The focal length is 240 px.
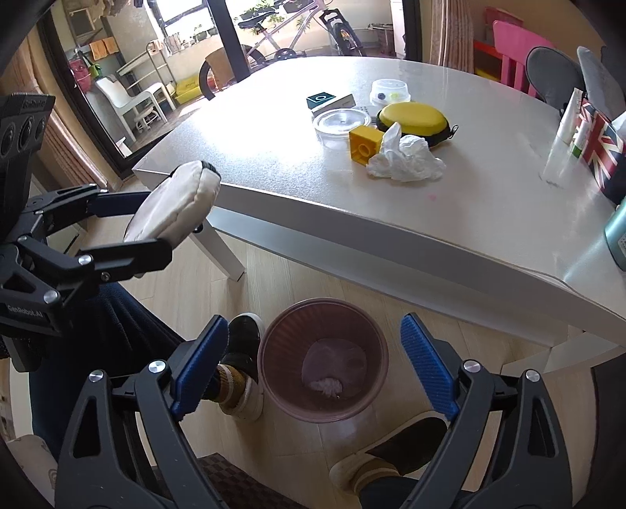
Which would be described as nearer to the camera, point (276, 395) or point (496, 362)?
point (276, 395)

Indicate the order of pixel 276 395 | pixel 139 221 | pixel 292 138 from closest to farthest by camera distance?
pixel 139 221 < pixel 292 138 < pixel 276 395

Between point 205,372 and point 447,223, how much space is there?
18.1 cm

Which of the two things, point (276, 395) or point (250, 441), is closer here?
point (276, 395)

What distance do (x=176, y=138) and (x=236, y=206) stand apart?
9.99 inches

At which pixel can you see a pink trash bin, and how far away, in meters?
(273, 371), 0.404 meters

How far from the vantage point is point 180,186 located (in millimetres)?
121

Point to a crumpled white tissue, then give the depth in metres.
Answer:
(326, 385), 0.490 metres

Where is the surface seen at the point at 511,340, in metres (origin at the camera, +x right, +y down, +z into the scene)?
(0.533, 0.231, 0.451)

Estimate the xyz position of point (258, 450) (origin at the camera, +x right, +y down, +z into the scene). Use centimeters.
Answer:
(-13.3, 48.3, 43.8)

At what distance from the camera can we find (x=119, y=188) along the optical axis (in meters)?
1.317

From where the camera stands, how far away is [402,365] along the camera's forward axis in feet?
1.644

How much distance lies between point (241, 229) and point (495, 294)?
480 millimetres

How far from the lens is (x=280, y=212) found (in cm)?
22.7

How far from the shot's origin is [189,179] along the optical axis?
121mm

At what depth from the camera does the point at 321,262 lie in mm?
438

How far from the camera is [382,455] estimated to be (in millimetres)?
357

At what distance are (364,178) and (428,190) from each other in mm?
58

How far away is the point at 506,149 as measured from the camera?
19.8 centimetres
